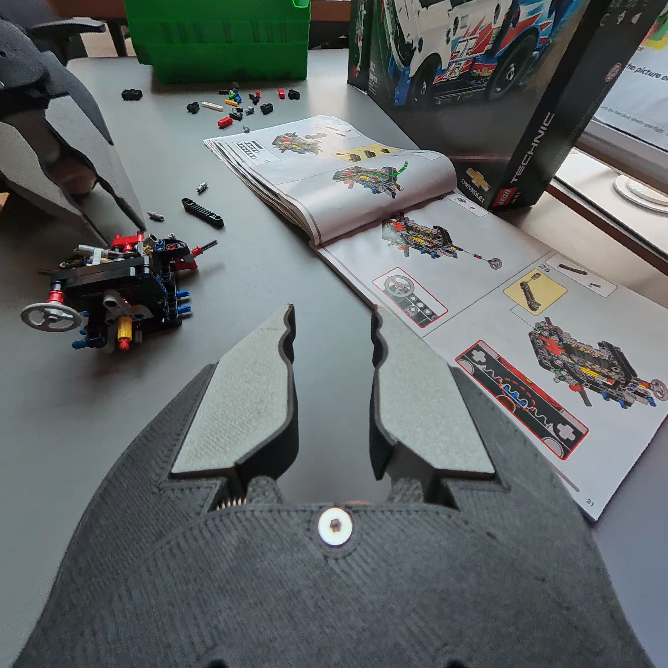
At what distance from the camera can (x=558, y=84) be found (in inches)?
8.60

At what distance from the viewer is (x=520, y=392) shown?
7.27 inches

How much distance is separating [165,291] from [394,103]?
0.456 metres

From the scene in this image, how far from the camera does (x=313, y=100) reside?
18.91 inches

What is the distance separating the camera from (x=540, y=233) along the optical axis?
29.3 centimetres

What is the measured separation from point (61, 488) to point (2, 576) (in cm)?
3.5

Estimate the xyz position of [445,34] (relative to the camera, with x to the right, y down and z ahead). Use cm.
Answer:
(12.4, -33.2, 31.1)

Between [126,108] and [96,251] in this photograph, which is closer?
[96,251]

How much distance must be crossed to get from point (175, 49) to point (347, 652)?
71.1 cm

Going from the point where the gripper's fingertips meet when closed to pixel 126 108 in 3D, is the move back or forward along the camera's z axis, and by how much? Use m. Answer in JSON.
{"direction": "forward", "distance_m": 0.278}

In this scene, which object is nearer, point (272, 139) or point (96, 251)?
point (96, 251)

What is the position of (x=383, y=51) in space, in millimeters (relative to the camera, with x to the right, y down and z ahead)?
(76, -432, 429)

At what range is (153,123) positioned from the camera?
0.404 m

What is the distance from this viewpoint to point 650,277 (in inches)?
10.29

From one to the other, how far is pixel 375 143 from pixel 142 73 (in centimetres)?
49.1

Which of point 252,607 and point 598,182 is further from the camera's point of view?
point 598,182

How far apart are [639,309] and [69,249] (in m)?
0.490

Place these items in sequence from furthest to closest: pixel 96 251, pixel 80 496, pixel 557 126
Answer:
pixel 557 126
pixel 96 251
pixel 80 496

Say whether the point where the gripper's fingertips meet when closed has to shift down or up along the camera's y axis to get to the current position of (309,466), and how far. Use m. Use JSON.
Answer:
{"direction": "down", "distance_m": 0.089}

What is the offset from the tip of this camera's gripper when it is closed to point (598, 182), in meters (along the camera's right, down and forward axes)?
(0.334, -0.177, 0.200)

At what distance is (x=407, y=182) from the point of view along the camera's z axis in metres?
0.289

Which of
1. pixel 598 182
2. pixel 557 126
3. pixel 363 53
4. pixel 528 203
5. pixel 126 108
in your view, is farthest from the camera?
pixel 363 53

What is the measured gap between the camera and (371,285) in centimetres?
23.4

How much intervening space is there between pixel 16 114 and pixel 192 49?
15.98 inches

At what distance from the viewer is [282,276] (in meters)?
0.241

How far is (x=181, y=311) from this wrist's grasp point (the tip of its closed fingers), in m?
0.128

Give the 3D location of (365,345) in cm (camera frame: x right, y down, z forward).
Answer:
(2.3, 0.9, 20.6)
